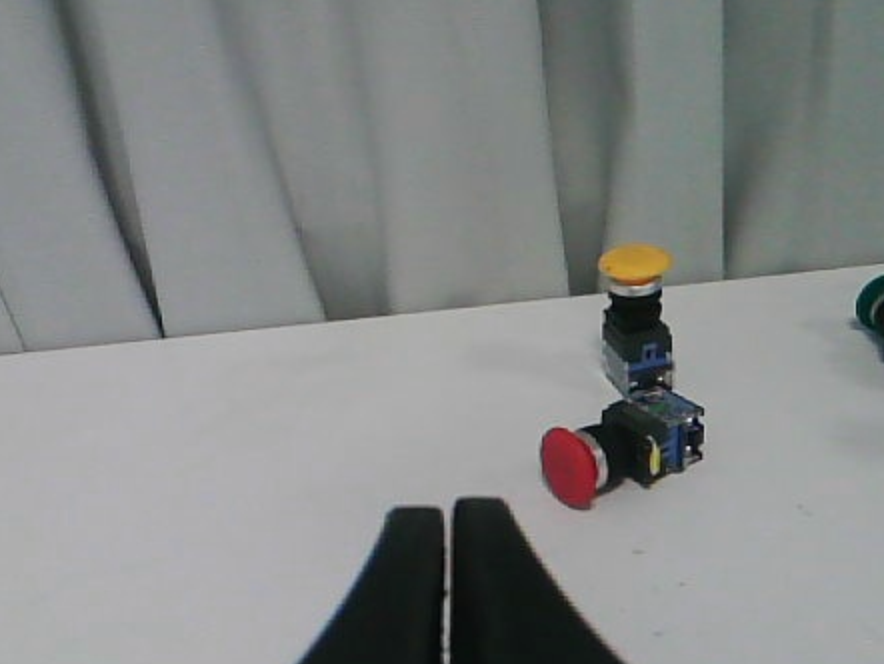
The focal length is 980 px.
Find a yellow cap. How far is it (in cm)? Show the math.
Position in the image: (635, 265)
Edge pixels: (599, 265), (671, 265)
Span in pixels = 671 − 599 = 72 px
Actual span ≈ 3.8 cm
Distance = focal length × actual span ÷ span in pixels = 980 × 3.8 ÷ 72 = 51.7 cm
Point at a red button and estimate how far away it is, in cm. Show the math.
Position in the image: (567, 457)
Edge pixels: (569, 431), (569, 505)
Span in pixels = 505 − 431 = 74 px
Actual span ≈ 3.6 cm
Distance = focal length × actual span ÷ span in pixels = 980 × 3.6 ÷ 74 = 47.7 cm
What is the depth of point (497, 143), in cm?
61.8
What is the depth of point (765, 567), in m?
0.413
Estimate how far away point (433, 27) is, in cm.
58.1
